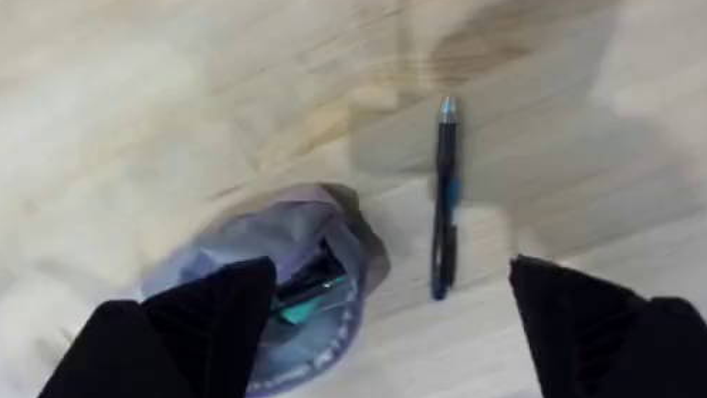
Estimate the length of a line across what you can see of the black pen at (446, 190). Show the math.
Real size ≈ 14.1 cm
Endpoints: (442, 299), (450, 97)
Size in the image = sqrt((450 - 442)^2 + (299 - 97)^2) = 202 px
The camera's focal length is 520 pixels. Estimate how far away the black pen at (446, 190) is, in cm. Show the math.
Depth = focal length * real size / size in the image = 520 * 14.1 / 202 = 36.3 cm
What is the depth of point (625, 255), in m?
0.348
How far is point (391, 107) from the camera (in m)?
0.341
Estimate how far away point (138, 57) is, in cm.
35.9
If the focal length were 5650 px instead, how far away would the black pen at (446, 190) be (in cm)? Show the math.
Depth = focal length * real size / size in the image = 5650 * 14.1 / 202 = 394.4 cm
